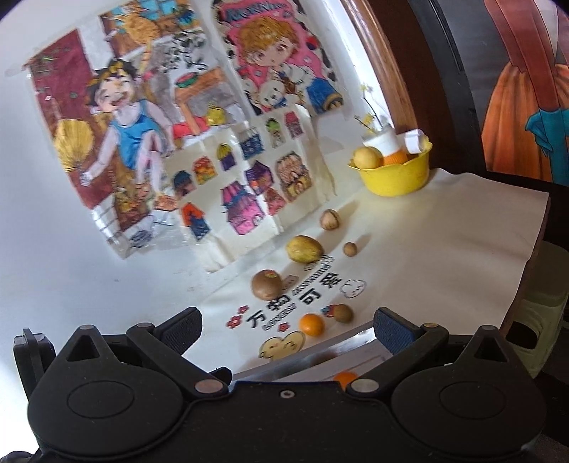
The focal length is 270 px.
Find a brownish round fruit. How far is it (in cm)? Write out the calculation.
Location: (265, 283)
Opposite edges: (251, 285), (282, 285)
Apparent size = 282 - 251 = 31 px
Physical size ≈ 5.6 cm
Depth = focal length * physical size / apparent size = 270 * 5.6 / 31 = 48.8 cm
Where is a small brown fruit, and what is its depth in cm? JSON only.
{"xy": [330, 217], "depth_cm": 58.2}
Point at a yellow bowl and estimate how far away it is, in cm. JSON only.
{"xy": [395, 179], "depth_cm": 53.8}
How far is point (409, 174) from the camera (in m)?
0.526
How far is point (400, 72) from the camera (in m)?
0.512
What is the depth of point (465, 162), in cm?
70.5
